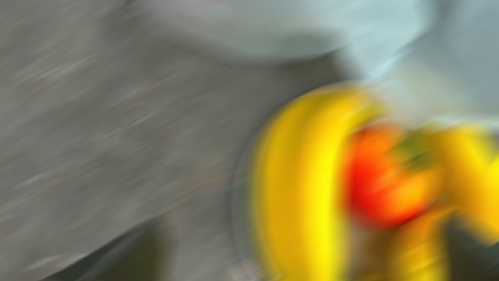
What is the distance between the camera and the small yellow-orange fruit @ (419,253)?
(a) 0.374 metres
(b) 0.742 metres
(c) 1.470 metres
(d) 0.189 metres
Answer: a
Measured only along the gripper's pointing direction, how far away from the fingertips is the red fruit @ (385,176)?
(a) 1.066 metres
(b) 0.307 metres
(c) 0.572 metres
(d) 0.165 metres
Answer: d
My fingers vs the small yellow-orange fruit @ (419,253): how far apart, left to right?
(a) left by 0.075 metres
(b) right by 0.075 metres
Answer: b
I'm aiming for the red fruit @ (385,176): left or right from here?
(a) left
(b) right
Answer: b
